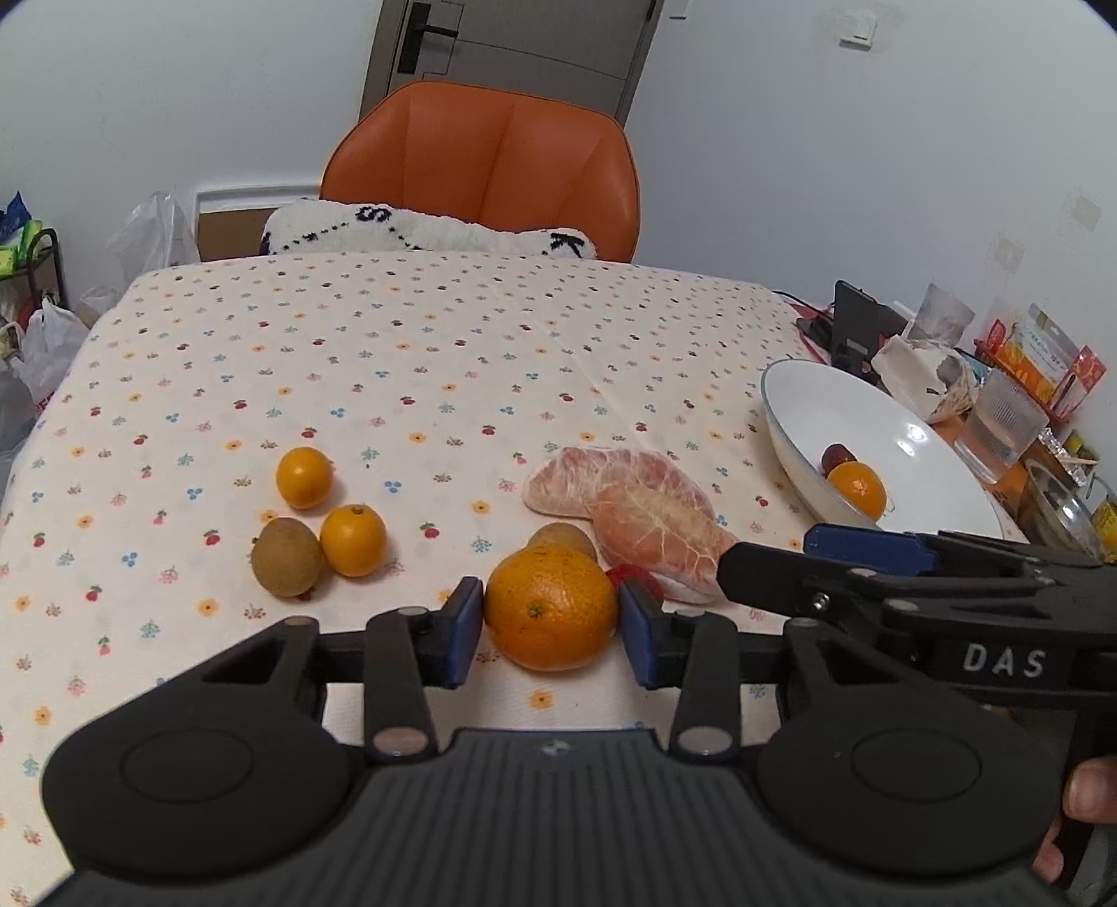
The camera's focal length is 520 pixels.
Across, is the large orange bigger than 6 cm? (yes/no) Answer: no
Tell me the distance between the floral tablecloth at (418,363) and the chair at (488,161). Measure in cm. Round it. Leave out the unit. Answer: 59
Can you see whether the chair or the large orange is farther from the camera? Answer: chair
